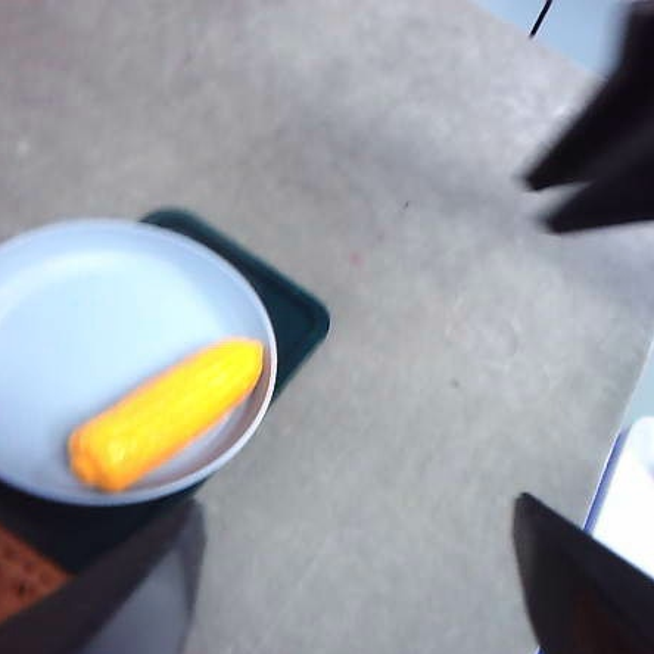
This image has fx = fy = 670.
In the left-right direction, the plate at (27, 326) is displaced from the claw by 21.7 centimetres left.
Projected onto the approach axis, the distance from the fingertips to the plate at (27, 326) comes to 31.0 centimetres.
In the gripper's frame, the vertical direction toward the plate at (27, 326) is down.
